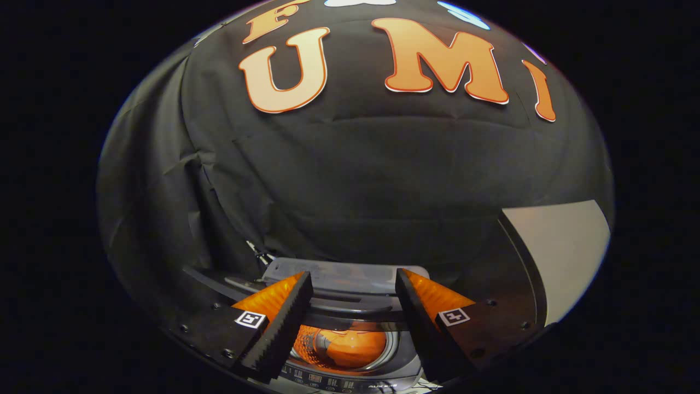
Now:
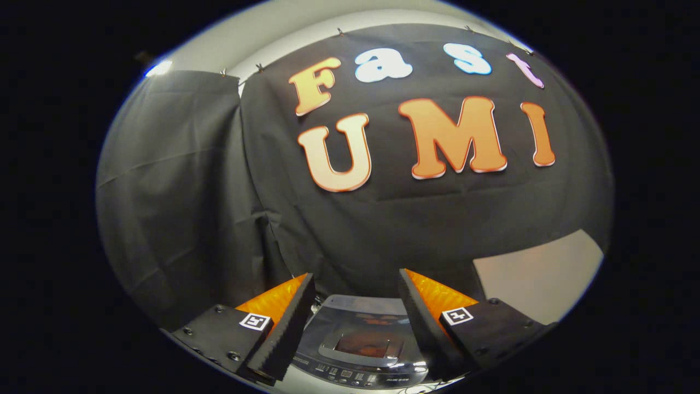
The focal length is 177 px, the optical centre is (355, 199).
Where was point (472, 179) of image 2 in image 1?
[466, 107]
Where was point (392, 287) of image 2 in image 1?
[358, 238]
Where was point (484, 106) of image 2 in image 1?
[481, 44]
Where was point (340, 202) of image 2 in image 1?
[285, 126]
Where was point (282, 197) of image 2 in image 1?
[220, 132]
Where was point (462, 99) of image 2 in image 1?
[456, 32]
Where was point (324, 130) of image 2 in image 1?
[270, 49]
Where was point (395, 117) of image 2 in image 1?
[366, 29]
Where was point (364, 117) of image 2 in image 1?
[324, 29]
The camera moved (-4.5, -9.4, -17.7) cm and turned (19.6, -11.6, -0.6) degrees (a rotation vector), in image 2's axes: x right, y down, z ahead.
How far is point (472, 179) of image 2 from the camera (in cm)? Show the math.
In image 1: (466, 107)
Lens distortion: too large to triangulate
Depth by eye: about 52.9 cm
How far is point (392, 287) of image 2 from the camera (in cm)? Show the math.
In image 1: (358, 238)
Lens distortion: too large to triangulate
Depth by eye: about 73.2 cm
